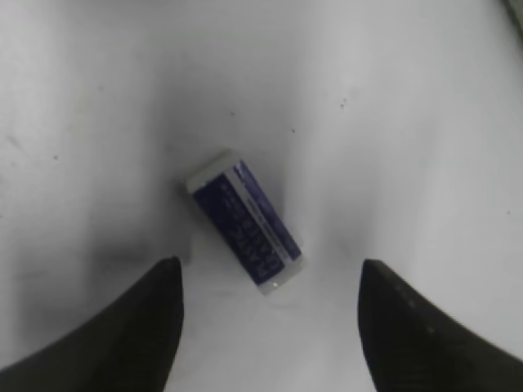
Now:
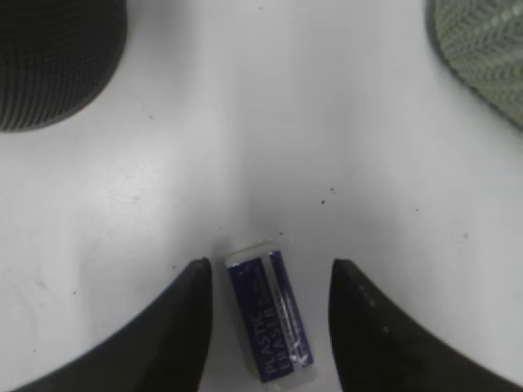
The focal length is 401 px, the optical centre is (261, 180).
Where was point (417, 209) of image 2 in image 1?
[423, 123]
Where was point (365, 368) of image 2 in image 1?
on the gripper
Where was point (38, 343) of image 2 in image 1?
[4, 207]
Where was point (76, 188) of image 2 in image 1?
[63, 28]
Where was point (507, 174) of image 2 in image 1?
[507, 103]
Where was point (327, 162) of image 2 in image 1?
[353, 56]
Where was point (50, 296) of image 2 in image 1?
[21, 155]
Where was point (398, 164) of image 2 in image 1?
[419, 73]
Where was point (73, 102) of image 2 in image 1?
out of view
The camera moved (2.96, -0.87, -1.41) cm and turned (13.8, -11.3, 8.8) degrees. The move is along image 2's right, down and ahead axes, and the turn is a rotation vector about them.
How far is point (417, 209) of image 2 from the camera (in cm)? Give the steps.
Match in image 1: (423, 123)
Lens distortion: small
With the camera's turn undone = (423, 123) rotated by (-13.8, 11.3, -8.8) degrees = (517, 186)
Disparity in x = 517 − 417 = 100 px
Pixels from centre = 517 − 261 = 256 px
Depth = (focal length × move right − pixels from centre × move ahead) ÷ disparity = (401 × 2.96 − 256 × (-1.41)) ÷ 100 = (1186.96 − (-360.96)) ÷ 100 = 1547.92 ÷ 100 = 15.5 cm
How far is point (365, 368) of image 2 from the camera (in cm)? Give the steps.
Match in image 1: it moves with the camera, so can't triangulate
Depth ≈ 8.4 cm
